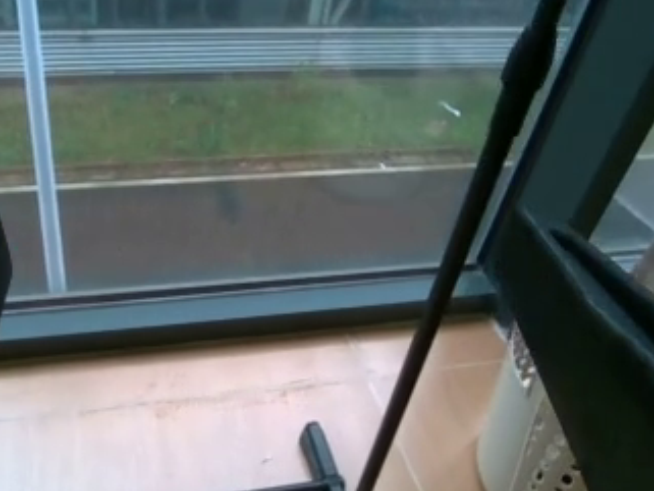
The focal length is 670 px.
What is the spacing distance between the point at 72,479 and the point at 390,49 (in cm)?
80.8

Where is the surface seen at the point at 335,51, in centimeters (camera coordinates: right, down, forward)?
(0.8, -30.1, 105.4)

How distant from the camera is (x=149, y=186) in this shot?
1.105 metres

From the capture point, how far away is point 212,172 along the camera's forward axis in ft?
3.694

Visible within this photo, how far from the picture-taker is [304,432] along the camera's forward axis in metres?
1.016

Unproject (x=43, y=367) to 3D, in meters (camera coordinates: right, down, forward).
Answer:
(-0.463, 0.200, 1.026)

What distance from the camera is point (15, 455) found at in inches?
35.12

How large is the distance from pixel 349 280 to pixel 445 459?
414 millimetres

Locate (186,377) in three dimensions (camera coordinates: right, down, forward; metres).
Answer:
(-0.230, 0.215, 1.060)

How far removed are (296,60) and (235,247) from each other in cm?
37.5

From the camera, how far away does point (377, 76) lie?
1.107m

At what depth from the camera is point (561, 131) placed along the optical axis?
130.3 centimetres

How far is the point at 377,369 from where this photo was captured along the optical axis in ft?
3.785

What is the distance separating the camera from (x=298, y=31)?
1013mm

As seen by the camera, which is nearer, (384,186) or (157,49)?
(157,49)

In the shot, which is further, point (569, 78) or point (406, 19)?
point (569, 78)

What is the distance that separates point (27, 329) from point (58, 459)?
246mm

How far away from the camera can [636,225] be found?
146.4cm

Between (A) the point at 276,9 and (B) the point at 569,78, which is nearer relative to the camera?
(A) the point at 276,9

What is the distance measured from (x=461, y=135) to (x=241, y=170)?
39.9 cm

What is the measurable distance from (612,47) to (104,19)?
2.668 ft
